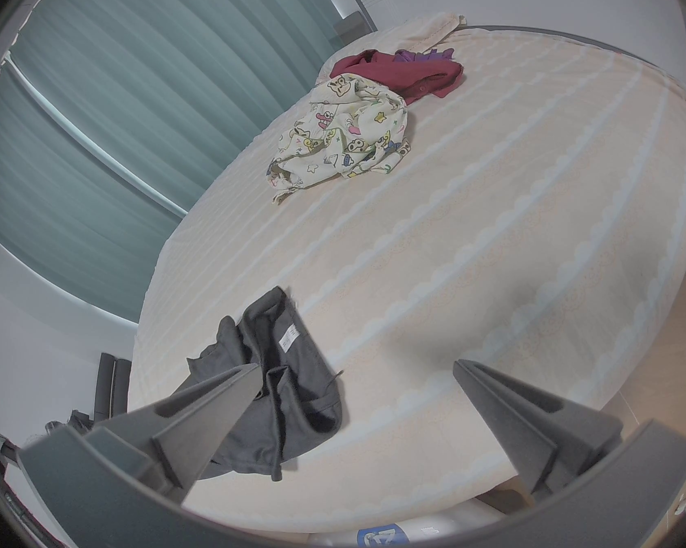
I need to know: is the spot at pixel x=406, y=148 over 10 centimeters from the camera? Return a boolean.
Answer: true
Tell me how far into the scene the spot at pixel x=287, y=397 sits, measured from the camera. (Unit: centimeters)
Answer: 21.0 centimeters
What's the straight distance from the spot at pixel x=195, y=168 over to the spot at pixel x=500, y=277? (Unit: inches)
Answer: 68.7 inches
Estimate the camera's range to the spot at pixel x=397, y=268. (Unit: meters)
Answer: 0.219 meters
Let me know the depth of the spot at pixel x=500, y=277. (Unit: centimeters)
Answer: 15.7 centimeters
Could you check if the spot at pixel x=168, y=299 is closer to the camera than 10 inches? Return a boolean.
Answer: false
